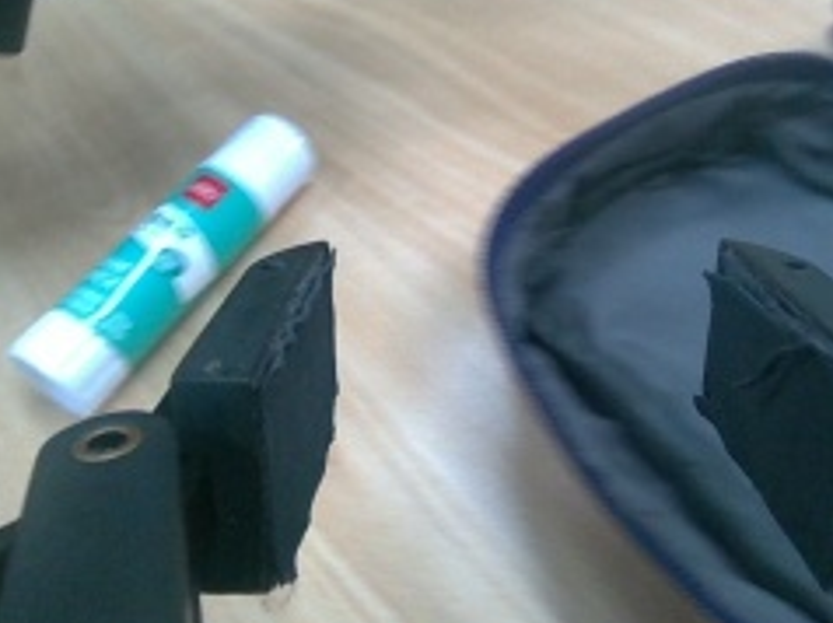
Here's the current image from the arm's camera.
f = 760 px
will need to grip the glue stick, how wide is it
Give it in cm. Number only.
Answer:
2.4
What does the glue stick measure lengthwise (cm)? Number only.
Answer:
10.0
